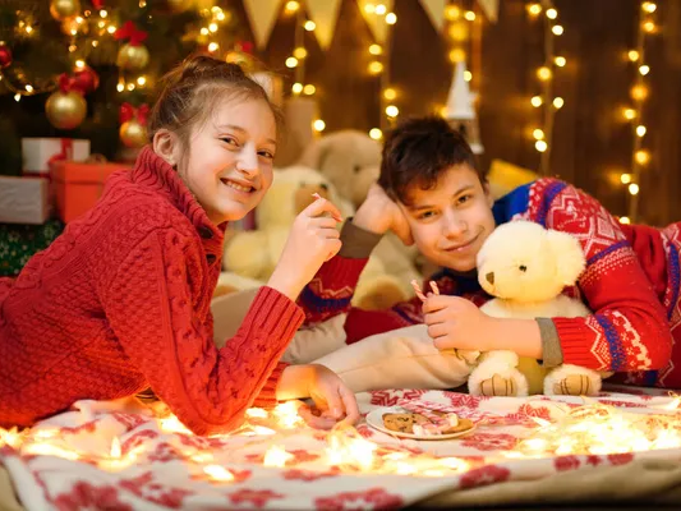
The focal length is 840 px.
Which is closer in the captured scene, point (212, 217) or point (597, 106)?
point (212, 217)

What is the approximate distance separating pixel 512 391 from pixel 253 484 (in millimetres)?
697

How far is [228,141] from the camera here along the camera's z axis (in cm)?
137

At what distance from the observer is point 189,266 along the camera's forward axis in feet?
4.09

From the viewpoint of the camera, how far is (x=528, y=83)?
3.12m

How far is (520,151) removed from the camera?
10.3ft

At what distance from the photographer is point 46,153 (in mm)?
2313

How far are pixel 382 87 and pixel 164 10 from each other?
87 cm

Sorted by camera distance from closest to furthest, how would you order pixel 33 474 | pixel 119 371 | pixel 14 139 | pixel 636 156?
pixel 33 474
pixel 119 371
pixel 14 139
pixel 636 156

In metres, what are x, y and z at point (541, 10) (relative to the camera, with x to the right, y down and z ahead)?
(0.73, -0.90, 3.08)

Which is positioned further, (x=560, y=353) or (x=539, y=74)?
(x=539, y=74)

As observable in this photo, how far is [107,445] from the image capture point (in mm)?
1189

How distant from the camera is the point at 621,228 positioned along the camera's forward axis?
6.10 feet

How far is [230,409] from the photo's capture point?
1.21 meters

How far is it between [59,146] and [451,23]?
1.53 metres

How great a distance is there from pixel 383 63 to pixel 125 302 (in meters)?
2.16

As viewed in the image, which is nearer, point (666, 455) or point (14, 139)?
point (666, 455)

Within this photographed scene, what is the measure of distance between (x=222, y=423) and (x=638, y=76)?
2.37 m

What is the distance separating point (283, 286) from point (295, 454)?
0.25 m

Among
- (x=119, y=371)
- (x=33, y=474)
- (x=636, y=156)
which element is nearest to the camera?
(x=33, y=474)

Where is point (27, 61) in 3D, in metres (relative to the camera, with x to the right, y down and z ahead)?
(-0.86, -0.53, 2.31)

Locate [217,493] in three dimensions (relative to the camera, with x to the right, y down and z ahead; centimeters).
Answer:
(-14, 27, 97)

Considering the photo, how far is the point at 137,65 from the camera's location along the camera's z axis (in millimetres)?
2393
